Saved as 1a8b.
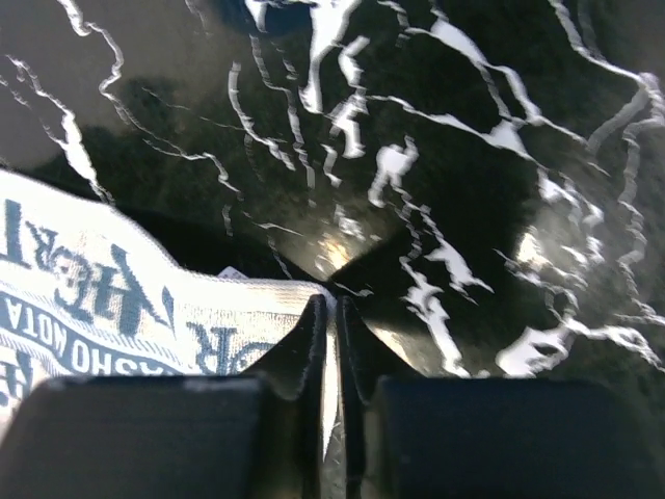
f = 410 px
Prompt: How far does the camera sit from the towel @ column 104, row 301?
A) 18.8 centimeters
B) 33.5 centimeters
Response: A

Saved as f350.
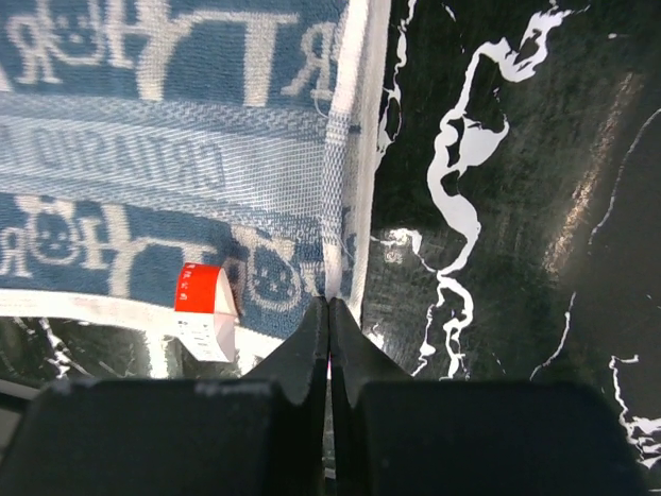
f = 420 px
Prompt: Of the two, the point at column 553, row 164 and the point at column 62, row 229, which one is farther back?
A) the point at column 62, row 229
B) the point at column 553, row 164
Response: A

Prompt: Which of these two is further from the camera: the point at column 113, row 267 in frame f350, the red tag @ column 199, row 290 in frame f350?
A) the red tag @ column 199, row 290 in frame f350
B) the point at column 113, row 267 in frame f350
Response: B

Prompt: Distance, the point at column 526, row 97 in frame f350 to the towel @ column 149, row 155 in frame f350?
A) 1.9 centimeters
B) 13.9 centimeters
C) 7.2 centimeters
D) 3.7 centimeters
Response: B

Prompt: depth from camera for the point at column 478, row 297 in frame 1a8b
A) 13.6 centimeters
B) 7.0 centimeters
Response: A

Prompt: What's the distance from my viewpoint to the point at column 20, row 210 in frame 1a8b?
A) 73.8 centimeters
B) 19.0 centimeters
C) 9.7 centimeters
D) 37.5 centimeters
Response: B

